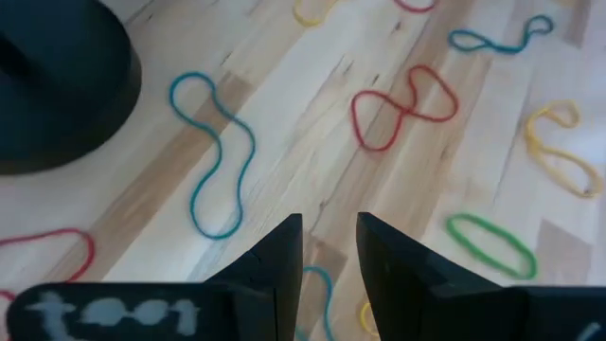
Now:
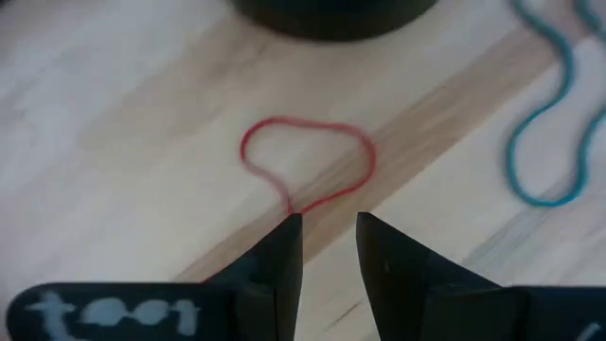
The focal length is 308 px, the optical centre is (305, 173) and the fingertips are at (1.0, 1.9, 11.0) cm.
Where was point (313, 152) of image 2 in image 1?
[39, 257]
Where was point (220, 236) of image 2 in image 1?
out of view
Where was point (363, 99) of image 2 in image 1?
[77, 205]
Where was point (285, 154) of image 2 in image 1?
[14, 266]
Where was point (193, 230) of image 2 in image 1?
out of view
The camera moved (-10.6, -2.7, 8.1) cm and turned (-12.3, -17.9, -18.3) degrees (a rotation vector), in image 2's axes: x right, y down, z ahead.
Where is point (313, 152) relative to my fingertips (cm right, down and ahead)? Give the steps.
Same point in image 1: (39, 257)
Lens distortion: small
With the camera's turn undone = (39, 257) rotated by (12.3, 17.9, 18.3) degrees = (175, 124)
Parallax in x = 175 - 313 = -138 px
Pixels from centre = 175 - 305 = -130 px
Depth = (focal length × move right - pixels from centre × move ahead) / parallax = (308 × (-10.6) - (-130) × 8.1) / (-138) = (-3264.8 - (-1053)) / (-138) = -2211.8 / (-138) = 16.0 cm
Right of the camera = (x - centre x) × depth / focal length = (313 - 305) × 16.0 / 308 = 0.4 cm
Down from the camera = (y - centre y) × depth / focal length = (152 - 173) × 16.0 / 308 = -1.1 cm
Offset = (right, down, depth) - fingertips = (0.4, -1.1, 16.0) - (1.0, 1.9, 11.0) = (-0.6, -3.0, 5.0) cm
Would closing now pinch that exact spot? no
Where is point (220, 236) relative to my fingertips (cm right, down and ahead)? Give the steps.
Same point in image 1: out of view, so can't triangulate
Depth ≈ 15.2 cm
Right of the camera = (x - centre x) × depth / focal length = (220 - 305) × 15.2 / 308 = -4.2 cm
Down from the camera = (y - centre y) × depth / focal length = (236 - 173) × 15.2 / 308 = 3.1 cm
Offset = (right, down, depth) - fingertips = (-4.2, 3.1, 15.2) - (1.0, 1.9, 11.0) = (-5.2, 1.2, 4.2) cm
Would closing now pinch that exact spot? no
